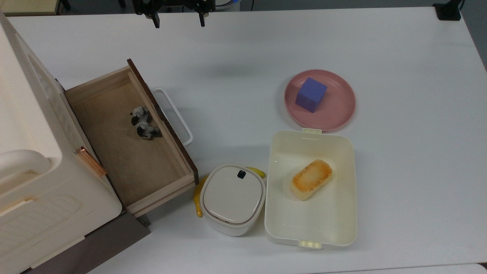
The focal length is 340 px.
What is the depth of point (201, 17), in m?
0.662
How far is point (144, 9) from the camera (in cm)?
64.1
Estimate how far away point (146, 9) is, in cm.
64.3
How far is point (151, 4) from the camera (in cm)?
62.8
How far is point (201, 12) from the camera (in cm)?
64.4
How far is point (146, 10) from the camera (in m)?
0.643
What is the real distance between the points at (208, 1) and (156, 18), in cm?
12.4
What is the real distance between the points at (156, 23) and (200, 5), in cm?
9.7
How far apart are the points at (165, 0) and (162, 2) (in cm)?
0.9
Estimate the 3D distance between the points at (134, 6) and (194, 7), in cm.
11.0
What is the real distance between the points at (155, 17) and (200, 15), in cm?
9.0
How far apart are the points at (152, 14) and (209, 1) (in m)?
0.116
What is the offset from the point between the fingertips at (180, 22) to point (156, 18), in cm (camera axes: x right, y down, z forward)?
-4.4, -0.3, -1.5
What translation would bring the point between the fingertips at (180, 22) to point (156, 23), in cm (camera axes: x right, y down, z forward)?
-4.3, 0.6, -1.6
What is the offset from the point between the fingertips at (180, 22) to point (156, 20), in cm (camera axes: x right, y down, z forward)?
-4.3, 0.3, -2.0
